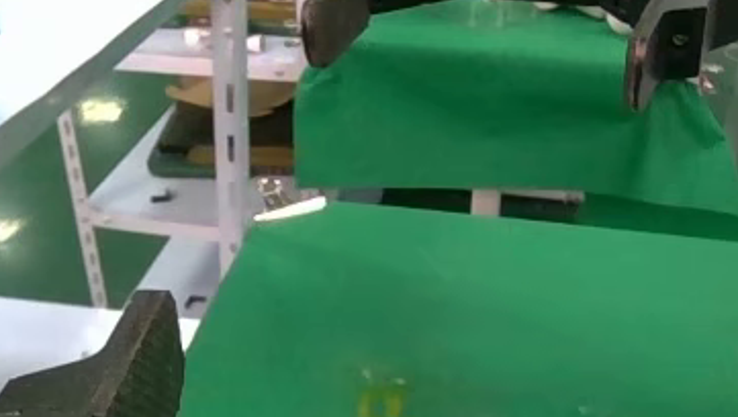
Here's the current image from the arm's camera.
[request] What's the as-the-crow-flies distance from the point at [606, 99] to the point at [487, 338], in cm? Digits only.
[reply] 68.6
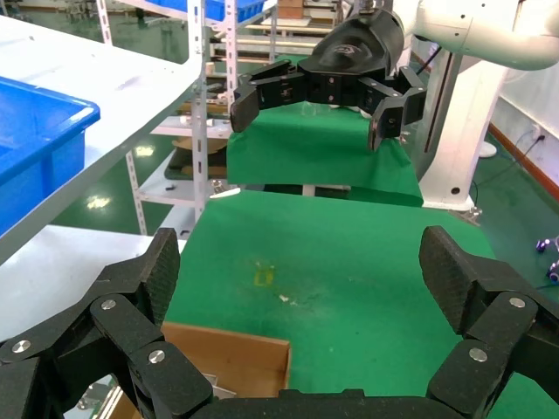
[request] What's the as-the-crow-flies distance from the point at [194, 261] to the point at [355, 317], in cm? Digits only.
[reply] 29.6
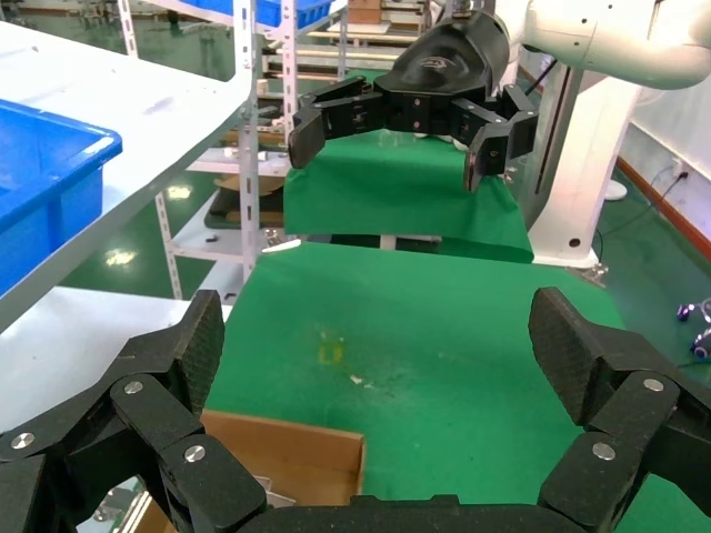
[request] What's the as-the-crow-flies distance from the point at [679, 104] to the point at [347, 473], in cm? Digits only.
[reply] 336.3
